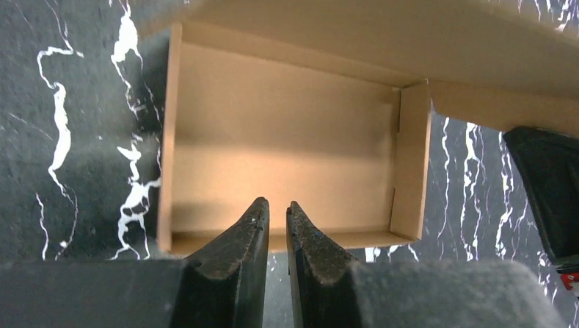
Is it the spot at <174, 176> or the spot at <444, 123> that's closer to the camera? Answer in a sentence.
The spot at <174, 176> is the nearer one.
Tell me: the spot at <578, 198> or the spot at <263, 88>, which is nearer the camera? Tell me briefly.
Should be the spot at <578, 198>.
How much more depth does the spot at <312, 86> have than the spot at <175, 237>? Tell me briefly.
Estimated 3.8 centimetres.
